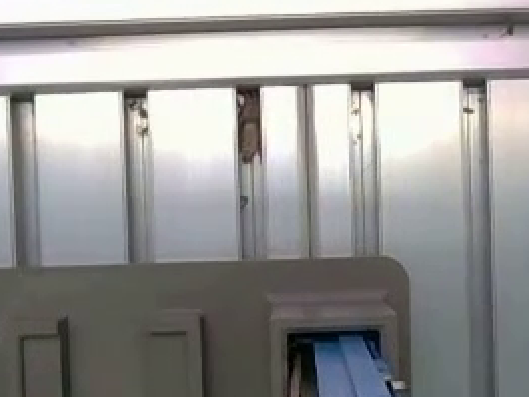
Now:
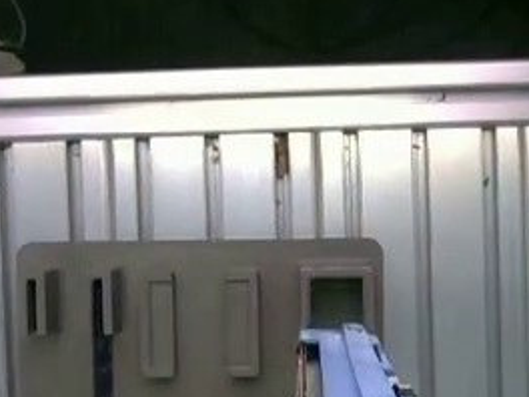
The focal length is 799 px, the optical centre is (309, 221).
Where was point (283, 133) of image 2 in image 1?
[253, 87]
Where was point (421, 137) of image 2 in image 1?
[477, 94]
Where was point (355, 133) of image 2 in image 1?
[370, 88]
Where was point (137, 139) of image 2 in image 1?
[14, 97]
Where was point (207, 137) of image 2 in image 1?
[129, 94]
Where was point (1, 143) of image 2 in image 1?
out of view
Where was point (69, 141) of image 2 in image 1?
out of view
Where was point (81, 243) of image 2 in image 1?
out of view
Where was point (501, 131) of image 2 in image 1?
out of view
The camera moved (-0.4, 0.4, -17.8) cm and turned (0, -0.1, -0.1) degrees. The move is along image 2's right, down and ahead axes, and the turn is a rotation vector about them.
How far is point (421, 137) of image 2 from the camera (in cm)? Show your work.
Same point in image 1: (477, 94)
Lens distortion: small
With the camera's turn undone = (477, 94) rotated by (0, 0.1, 0.1) degrees = (479, 94)
Disparity in x = 479 - 421 = 58 px
Pixels from centre = 479 - 309 = 170 px
Depth = (focal length * move right - pixels from centre * move ahead) / disparity = (799 * (-0.4) - 170 * (-17.8)) / 58 = (-319.6 - (-3026)) / 58 = 2706.4 / 58 = 46.7 cm
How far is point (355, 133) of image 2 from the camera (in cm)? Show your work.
Same point in image 1: (370, 88)
Lens distortion: small
With the camera's turn undone = (370, 88) rotated by (0, 0.1, 0.1) degrees = (372, 88)
Disparity in y = 88 - 133 = -45 px
Pixels from centre = 88 - 221 = -133 px
Depth = (focal length * move down - pixels from centre * move ahead) / disparity = (799 * 0.4 - (-133) * (-17.8)) / (-45) = (319.6 - 2367.4) / (-45) = -2047.8 / (-45) = 45.5 cm
